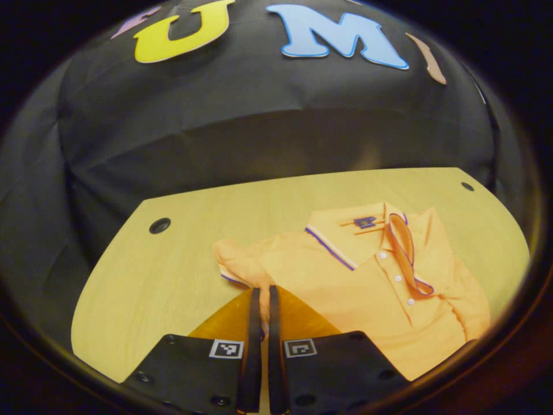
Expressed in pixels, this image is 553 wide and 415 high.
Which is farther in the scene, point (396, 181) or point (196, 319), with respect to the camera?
point (396, 181)

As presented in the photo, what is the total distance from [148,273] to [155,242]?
0.275ft

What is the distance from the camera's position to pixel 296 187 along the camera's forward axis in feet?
1.37

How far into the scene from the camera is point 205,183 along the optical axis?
48.8 centimetres

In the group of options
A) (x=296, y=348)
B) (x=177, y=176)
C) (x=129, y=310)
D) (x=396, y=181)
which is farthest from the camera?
(x=177, y=176)

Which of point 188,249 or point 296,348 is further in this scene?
point 188,249

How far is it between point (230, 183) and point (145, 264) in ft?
1.07

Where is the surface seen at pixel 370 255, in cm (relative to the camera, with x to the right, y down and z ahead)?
(13.4, 7.6, 22.8)

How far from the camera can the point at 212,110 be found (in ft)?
1.27

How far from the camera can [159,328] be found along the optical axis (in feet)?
0.47

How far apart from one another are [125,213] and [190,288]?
22.66 inches

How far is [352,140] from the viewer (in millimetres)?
434

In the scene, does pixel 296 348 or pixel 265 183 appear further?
pixel 265 183

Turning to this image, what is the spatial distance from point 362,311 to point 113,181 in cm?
77.1

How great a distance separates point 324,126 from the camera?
0.41m

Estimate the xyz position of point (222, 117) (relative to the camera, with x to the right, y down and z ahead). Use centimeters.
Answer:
(-13.0, -25.8, 39.7)

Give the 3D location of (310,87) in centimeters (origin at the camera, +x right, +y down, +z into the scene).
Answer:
(9.2, -33.8, 36.1)

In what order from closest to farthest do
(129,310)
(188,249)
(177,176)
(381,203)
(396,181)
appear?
(129,310) < (188,249) < (381,203) < (396,181) < (177,176)

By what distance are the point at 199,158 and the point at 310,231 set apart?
0.36 metres

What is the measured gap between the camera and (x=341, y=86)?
0.35 m

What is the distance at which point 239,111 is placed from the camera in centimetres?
39.2

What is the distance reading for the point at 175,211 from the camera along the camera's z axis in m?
0.38

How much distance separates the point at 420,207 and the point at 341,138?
276mm
